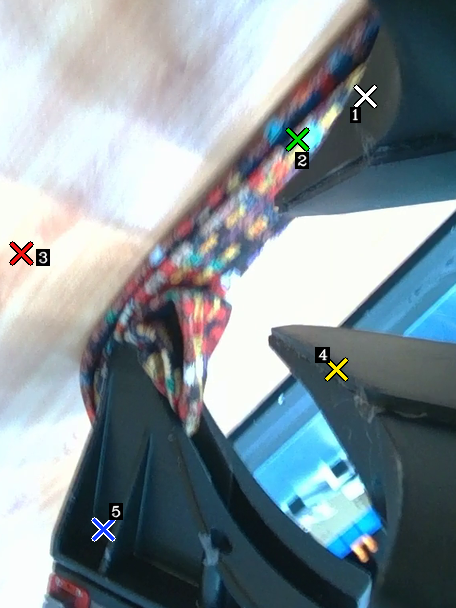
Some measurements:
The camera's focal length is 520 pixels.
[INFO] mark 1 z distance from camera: 76 mm
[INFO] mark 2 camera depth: 165 mm
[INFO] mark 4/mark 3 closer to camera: mark 4
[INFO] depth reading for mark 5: 193 mm
